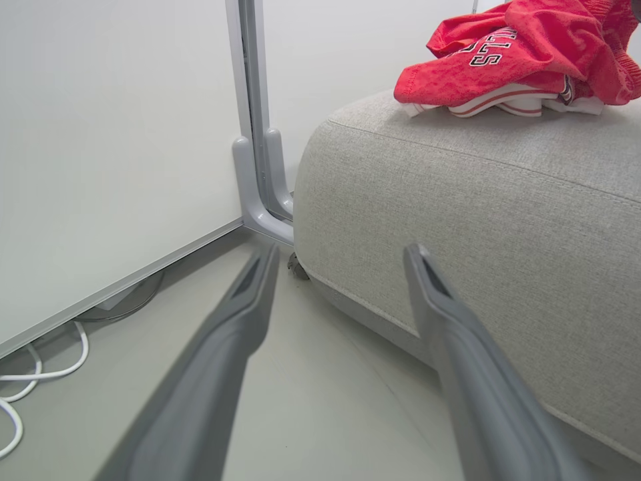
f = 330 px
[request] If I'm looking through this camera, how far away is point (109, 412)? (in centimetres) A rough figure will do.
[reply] About 46 centimetres.
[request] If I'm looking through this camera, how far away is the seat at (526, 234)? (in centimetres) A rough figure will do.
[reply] About 26 centimetres.
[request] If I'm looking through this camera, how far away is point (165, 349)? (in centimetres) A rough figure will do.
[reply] About 54 centimetres.
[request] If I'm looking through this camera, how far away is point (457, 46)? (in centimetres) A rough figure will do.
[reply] About 30 centimetres.
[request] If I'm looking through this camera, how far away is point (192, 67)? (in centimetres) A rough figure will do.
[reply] About 51 centimetres.
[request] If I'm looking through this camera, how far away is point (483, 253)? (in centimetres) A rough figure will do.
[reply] About 29 centimetres.
